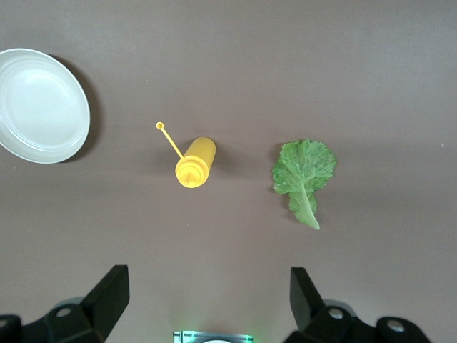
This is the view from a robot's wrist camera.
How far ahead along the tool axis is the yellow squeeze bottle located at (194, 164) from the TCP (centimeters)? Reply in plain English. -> Along where the gripper points, the separation between its tips and the yellow squeeze bottle located at (194, 164) is 22.6 centimeters.
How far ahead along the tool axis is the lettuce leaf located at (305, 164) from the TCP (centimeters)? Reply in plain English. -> Along where the gripper points, the separation between its tips and the lettuce leaf located at (305, 164) is 35.1 centimeters.
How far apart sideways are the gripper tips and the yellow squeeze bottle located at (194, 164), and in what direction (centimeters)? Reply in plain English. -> To line the gripper up with the yellow squeeze bottle located at (194, 164), it needs to move 3.7 centimeters left.
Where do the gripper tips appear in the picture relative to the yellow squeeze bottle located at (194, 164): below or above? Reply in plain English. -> In the picture, the gripper tips are below the yellow squeeze bottle located at (194, 164).
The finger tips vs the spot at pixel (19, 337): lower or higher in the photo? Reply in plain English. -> In the photo, the finger tips appear higher than the spot at pixel (19, 337).
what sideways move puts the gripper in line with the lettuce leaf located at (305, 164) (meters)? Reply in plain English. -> The TCP must translate sideways to align with the lettuce leaf located at (305, 164), by 0.152 meters right.
